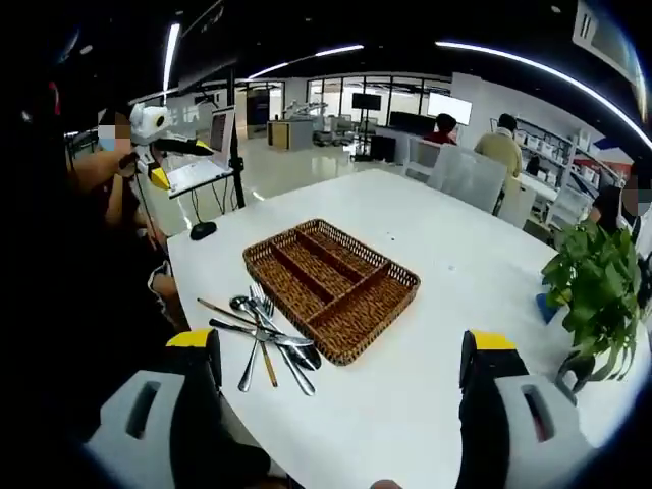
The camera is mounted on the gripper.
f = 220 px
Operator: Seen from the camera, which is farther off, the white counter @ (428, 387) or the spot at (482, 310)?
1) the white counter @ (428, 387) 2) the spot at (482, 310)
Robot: 2
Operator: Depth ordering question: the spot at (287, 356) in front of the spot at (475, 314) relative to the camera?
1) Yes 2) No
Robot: 1
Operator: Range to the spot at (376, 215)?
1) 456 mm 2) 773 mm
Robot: 2
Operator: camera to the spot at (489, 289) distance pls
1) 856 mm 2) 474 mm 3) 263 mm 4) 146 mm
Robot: 2
